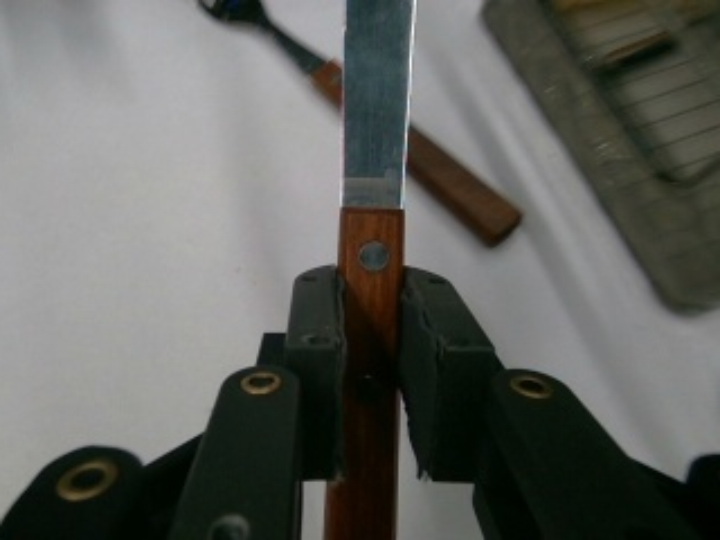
Input: Depth-wise, point [374, 133] or point [644, 205]: which comes first?
a) point [644, 205]
b) point [374, 133]
Output: b
Input: Depth-wise, point [64, 280] or point [91, 93]: which comes first?
a) point [91, 93]
b) point [64, 280]
Output: b
Input: From where this photo was taken, how far away is point [181, 289]?
a) 31.6 centimetres
b) 8.9 centimetres
c) 16.7 centimetres
d) 4.7 centimetres
Output: c
Input: Depth to point [208, 142], please.
a) 33.1 centimetres
b) 18.8 centimetres
Output: b
Input: Is distance camera to point [151, 167] smaller than 38 centimetres?
a) Yes
b) No
Output: a
Input: I want to know how far point [644, 205] is from point [208, 142].
a) 15.5 centimetres
b) 27.4 centimetres
Output: a
